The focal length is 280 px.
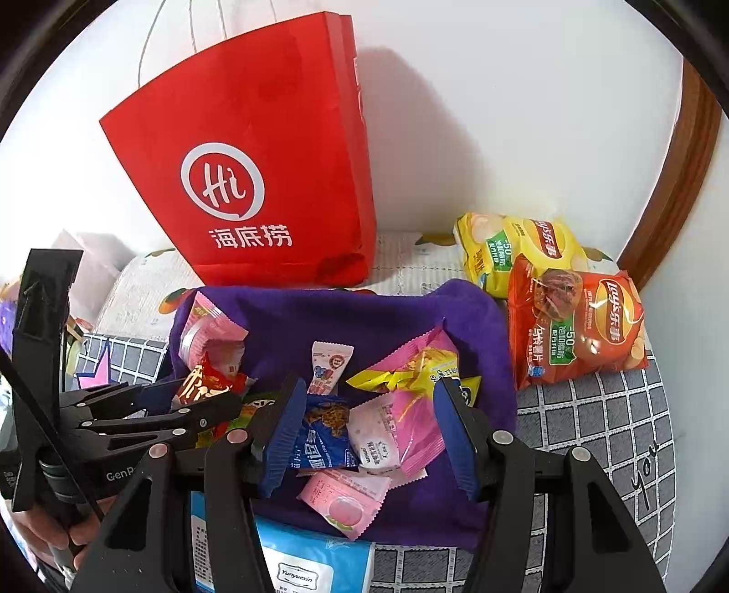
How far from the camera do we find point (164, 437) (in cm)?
9.0

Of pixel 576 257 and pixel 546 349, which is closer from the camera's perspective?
pixel 546 349

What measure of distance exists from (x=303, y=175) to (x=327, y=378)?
0.170m

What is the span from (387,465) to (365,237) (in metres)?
0.211

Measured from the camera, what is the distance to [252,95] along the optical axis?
0.134 meters

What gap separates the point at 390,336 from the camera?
263 millimetres

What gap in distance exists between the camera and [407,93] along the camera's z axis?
0.744 feet

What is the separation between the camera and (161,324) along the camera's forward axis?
12.42 inches

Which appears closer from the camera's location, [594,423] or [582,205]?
[594,423]

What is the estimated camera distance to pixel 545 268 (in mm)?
257

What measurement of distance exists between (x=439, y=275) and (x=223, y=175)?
0.253 meters

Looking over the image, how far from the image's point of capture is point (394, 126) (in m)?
0.261

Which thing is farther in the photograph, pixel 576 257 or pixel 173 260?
pixel 173 260

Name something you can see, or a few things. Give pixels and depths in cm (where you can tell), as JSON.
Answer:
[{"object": "blue packet", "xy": [323, 433], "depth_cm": 19.0}, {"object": "blue tissue pack", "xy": [310, 561]}, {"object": "pink-and-yellow packet", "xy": [419, 378], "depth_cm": 18.1}, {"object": "white-pink packet", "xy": [375, 433], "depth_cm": 20.3}, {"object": "purple towel", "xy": [346, 310], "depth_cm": 27.0}, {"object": "red paper bag", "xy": [255, 182], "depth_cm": 19.5}]

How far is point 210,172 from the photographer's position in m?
0.184

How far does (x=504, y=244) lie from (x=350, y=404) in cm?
21.8

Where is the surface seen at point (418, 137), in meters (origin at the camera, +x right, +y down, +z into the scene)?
(0.055, -0.194, 0.270)

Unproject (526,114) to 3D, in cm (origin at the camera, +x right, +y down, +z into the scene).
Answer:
(17.6, -22.1, 22.3)
